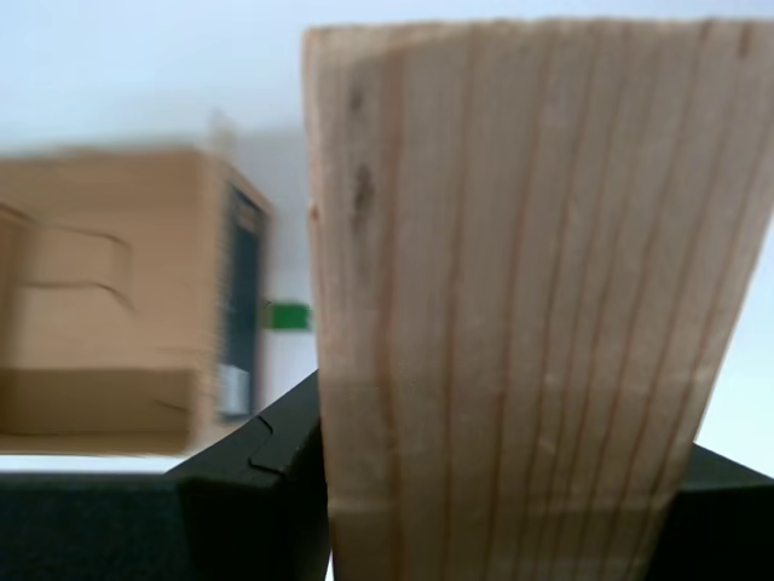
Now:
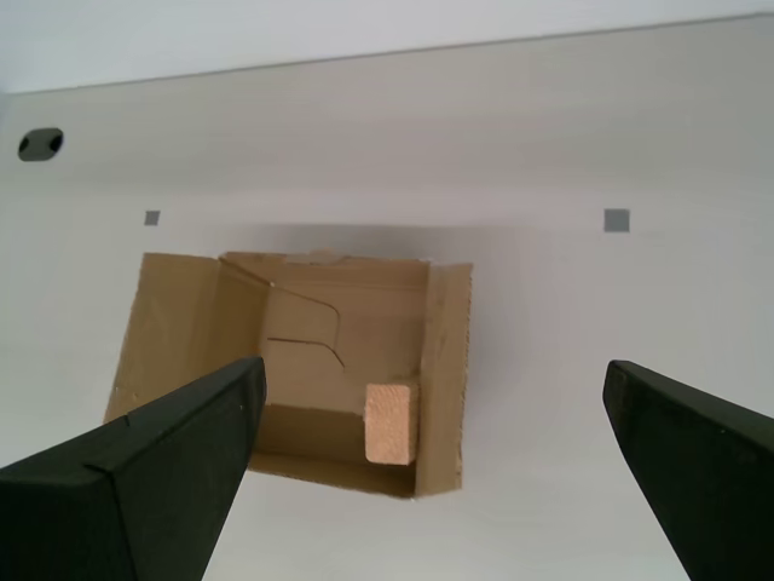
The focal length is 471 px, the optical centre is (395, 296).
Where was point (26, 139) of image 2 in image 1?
out of view
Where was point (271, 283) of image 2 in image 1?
[30, 216]
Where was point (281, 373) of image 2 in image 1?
[47, 328]
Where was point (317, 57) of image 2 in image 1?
out of view
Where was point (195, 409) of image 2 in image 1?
on the gripper
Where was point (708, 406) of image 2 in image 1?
on the gripper
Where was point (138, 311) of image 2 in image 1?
out of view
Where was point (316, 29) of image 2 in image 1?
out of view
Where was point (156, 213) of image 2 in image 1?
out of view
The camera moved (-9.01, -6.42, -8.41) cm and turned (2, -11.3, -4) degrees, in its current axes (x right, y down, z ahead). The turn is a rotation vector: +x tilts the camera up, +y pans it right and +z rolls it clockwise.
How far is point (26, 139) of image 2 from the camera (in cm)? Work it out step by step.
In image 1: out of view, so can't triangulate
Estimated depth ≈ 79.2 cm
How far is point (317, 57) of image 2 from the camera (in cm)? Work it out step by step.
In image 1: out of view, so can't triangulate
Estimated depth ≈ 64.7 cm
